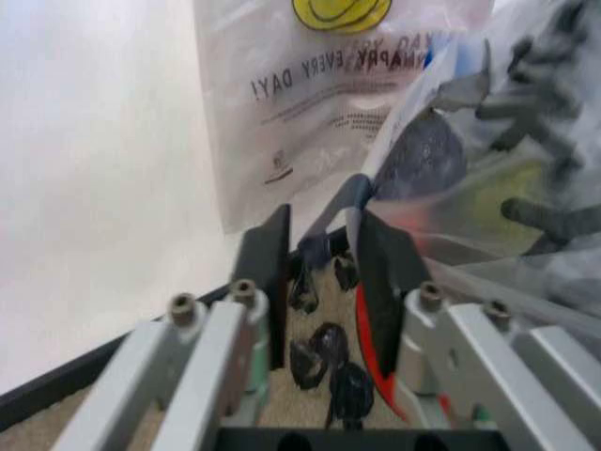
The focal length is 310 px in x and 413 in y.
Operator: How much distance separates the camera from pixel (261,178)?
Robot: 12.9 in
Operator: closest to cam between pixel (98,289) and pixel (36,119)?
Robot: pixel (36,119)
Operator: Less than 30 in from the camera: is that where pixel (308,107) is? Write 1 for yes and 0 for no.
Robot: 1
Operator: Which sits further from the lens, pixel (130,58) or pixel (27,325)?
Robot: pixel (27,325)
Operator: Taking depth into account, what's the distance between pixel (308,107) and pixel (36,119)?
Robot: 10.4 in
